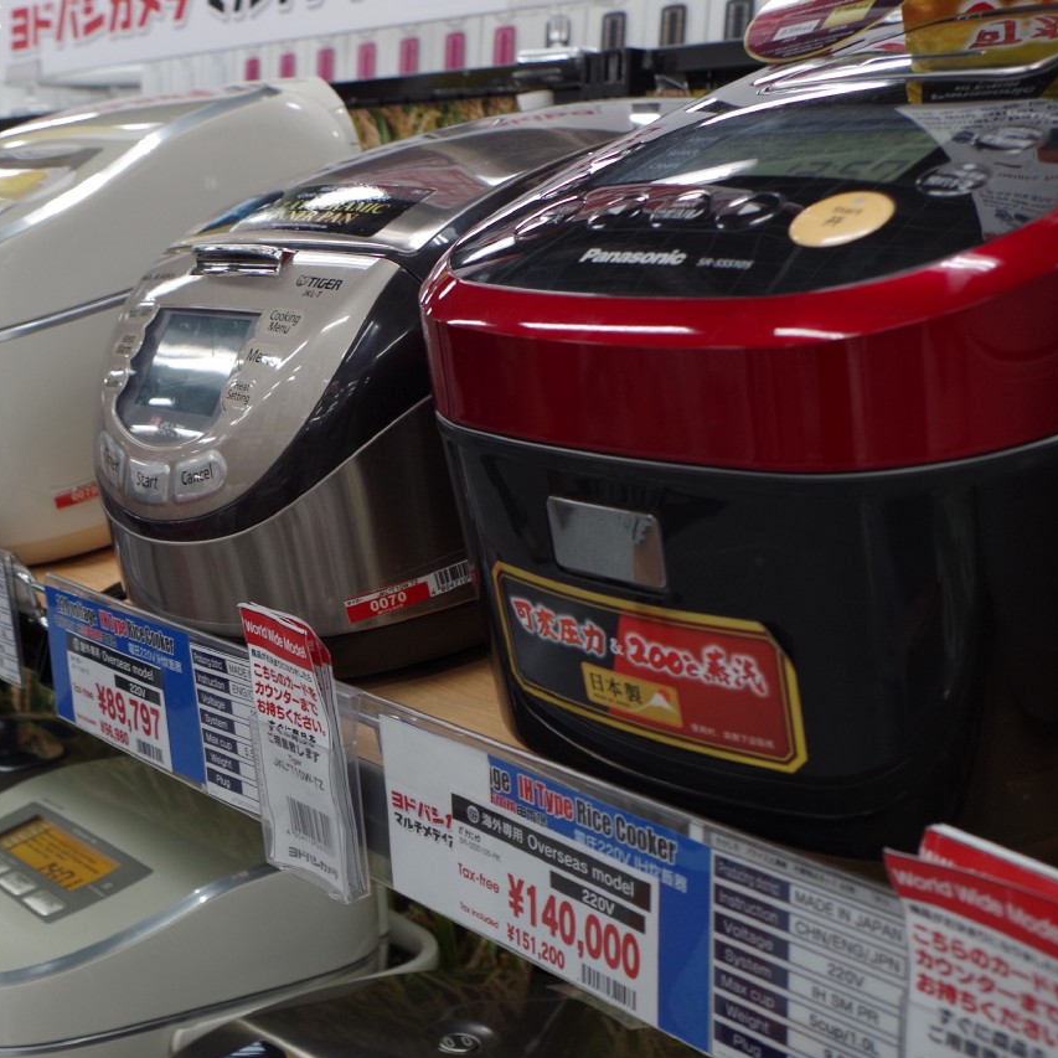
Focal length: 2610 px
(1) which of the hanging tag located at 302,754 and the white rice cooker located at 56,985 does the camera see from farther away
Solution: the white rice cooker
(2) Who's closer to the camera, the point at 999,246 or the price tag located at 552,873?
Solution: the point at 999,246
(3) Could you estimate how far the point at 1054,349 is from the camera? Round it.
Solution: 90cm
(4) How far back from the lens is the rice cooker located at 314,400? Round it.
Solution: 117cm
(5) how far is it the hanging tag located at 302,754 to the white rice cooker located at 56,985
Round it.
Solution: 36cm
(6) What distance is the point at 770,726 from the camera at? Round it.
Solution: 97cm
(7) What distance separates the point at 168,664 from the camera? Round it.
Solution: 127cm
